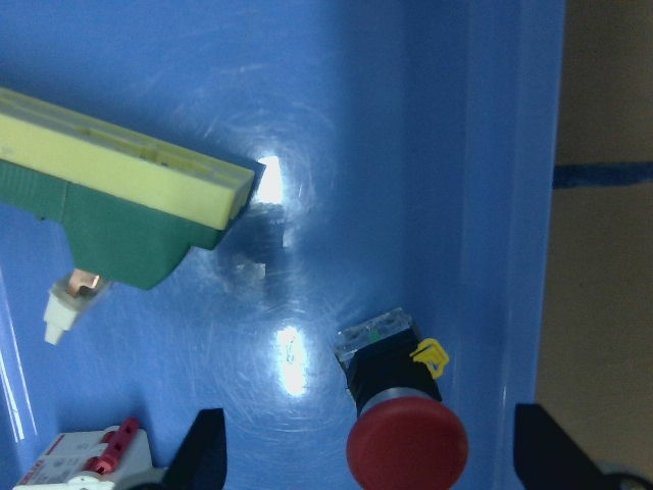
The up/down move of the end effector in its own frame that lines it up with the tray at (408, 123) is 10 cm up.
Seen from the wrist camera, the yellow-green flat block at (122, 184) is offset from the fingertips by 7 cm to the left.
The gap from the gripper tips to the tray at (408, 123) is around 11 cm.
